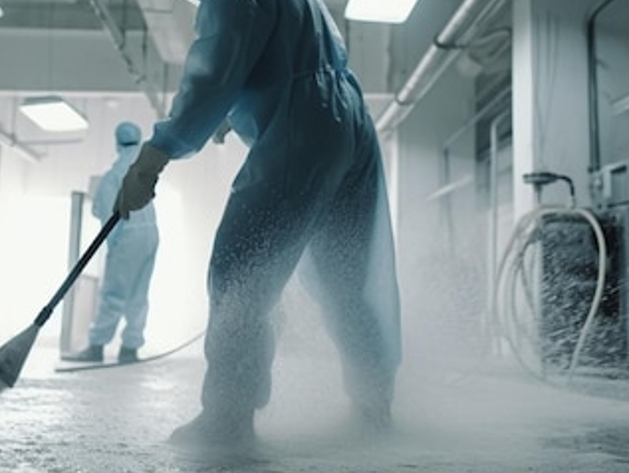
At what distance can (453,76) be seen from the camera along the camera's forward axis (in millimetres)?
7556

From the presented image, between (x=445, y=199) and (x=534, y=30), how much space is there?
9.81 feet

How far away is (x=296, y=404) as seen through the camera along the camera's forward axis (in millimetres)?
2129

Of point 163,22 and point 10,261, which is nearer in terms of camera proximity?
point 163,22

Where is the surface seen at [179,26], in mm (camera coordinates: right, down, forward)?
(-1120, -1736, 6289)

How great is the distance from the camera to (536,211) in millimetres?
3530

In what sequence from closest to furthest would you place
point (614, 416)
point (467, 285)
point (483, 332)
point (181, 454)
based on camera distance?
point (181, 454)
point (614, 416)
point (483, 332)
point (467, 285)

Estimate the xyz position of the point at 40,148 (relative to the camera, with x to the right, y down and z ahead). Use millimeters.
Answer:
(-3389, -1091, 9307)

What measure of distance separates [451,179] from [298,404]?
5.70m

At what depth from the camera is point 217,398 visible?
4.77 ft

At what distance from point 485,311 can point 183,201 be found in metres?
4.07

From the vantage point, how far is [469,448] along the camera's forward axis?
146 centimetres

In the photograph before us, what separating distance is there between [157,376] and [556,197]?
8.35ft

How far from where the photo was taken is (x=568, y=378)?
10.5 ft

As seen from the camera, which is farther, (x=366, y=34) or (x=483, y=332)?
(x=366, y=34)

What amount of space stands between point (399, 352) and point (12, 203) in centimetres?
829

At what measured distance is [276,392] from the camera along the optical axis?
242 centimetres

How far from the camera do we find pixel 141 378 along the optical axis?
3309 millimetres

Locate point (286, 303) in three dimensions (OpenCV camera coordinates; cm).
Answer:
(-9, 22, 255)

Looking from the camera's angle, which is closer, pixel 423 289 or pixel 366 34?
pixel 423 289

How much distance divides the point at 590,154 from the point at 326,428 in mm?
3399

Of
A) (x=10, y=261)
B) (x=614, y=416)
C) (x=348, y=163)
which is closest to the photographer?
(x=348, y=163)

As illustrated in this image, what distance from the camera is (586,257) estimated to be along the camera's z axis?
3543mm
